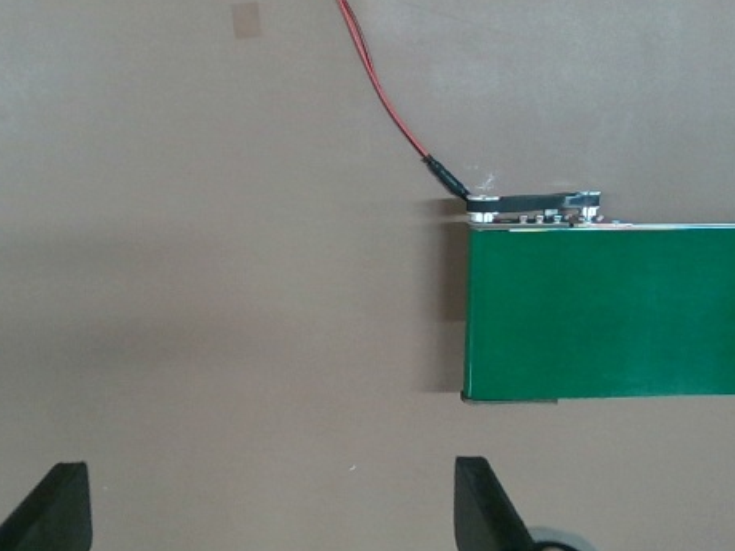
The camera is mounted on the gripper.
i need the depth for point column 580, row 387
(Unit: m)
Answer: 0.552 meters.
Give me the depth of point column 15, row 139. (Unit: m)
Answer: 0.525 meters.
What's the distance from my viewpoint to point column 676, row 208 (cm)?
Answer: 59.8 centimeters.
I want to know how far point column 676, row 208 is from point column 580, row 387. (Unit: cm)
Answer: 19.6 centimeters.
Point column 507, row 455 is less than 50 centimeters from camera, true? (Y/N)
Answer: N.
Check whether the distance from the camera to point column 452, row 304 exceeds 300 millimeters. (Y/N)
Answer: Y.
